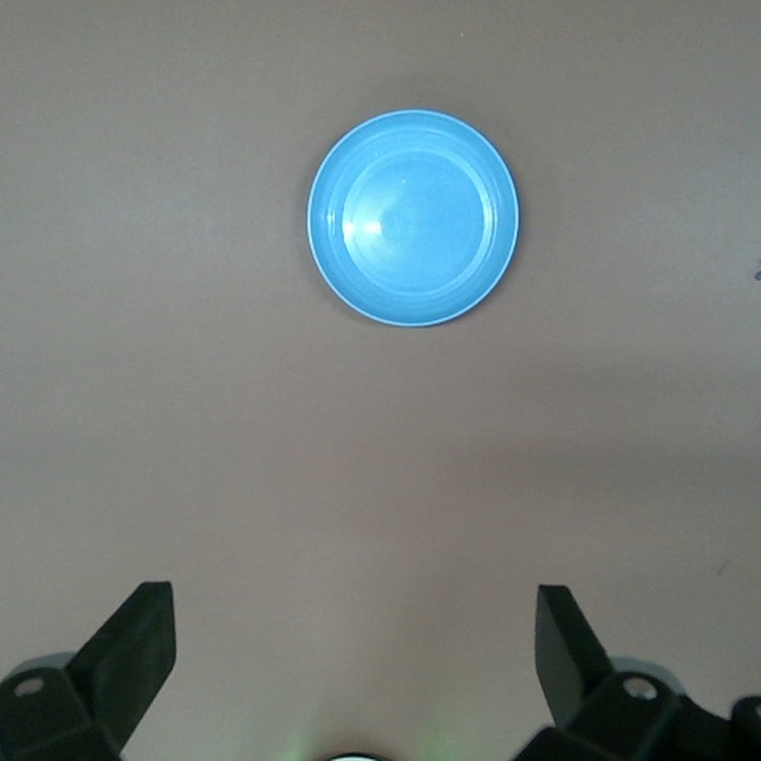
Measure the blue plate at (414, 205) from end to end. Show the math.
Actual span ~ 19.9 cm
Endpoints: (413, 111), (413, 325)
Span in the image = 325 - 111 = 214 px
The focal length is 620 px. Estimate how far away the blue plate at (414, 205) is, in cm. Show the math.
Distance from the camera = focal length * actual span / span in the image = 620 * 19.9 / 214 = 57.7 cm
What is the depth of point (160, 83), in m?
0.591
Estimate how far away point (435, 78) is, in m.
0.581
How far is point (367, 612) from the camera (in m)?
0.673
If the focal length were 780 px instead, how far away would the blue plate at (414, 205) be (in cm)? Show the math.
Distance from the camera = focal length * actual span / span in the image = 780 * 19.9 / 214 = 72.5 cm
